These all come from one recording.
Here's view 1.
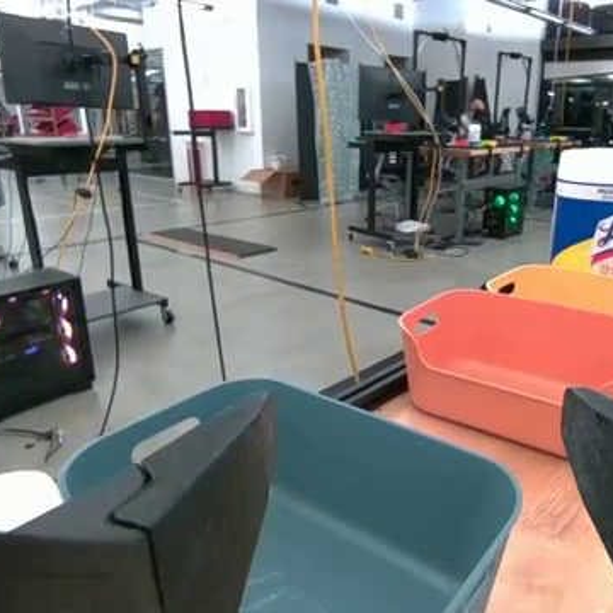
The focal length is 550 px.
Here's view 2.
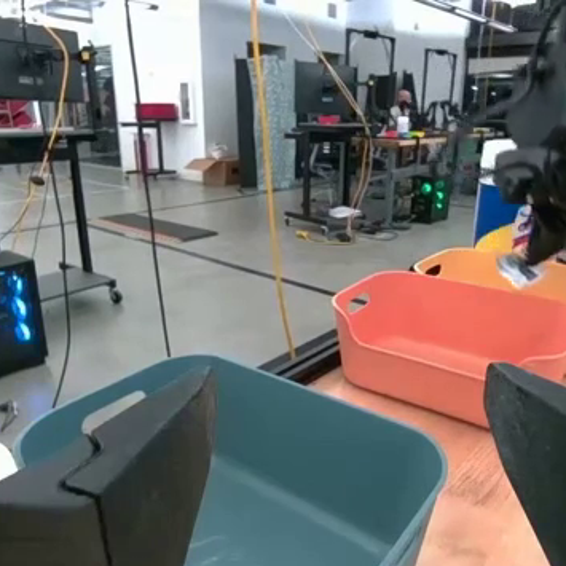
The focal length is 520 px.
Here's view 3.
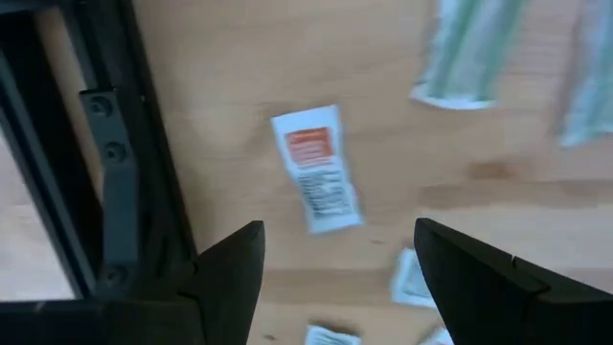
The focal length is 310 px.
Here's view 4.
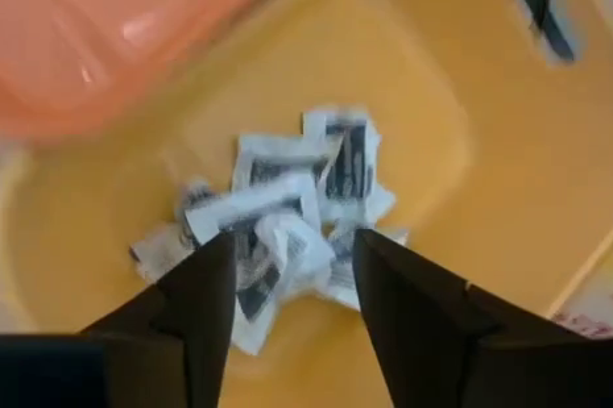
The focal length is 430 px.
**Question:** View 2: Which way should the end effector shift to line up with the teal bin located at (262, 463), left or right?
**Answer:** left

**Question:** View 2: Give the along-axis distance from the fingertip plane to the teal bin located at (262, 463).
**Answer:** 19.1cm

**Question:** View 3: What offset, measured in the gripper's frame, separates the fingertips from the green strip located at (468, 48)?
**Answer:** right by 5.3cm; up by 6.1cm; forward by 3.6cm

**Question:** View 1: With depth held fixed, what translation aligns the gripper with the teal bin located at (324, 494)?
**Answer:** left by 3.6cm; down by 17.2cm

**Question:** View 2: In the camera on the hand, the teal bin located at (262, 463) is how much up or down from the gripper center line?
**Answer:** down by 17.2cm

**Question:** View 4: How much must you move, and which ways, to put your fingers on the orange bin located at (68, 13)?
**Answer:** left by 8.2cm; up by 5.6cm; forward by 7.9cm

